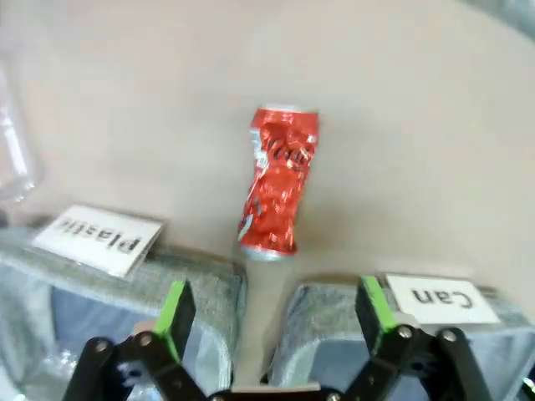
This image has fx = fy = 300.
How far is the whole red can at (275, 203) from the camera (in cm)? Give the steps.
True size ≈ 12.1 cm
Endpoints: (269, 259), (287, 106)
Apparent size = √((287 − 269)² + (259 − 106)²) = 154 px
Distance from the camera = focal length × true size ÷ apparent size = 300 × 12.1 ÷ 154 = 23.6 cm
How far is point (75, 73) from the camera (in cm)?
26.6
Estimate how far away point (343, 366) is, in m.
0.287
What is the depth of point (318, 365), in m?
0.287
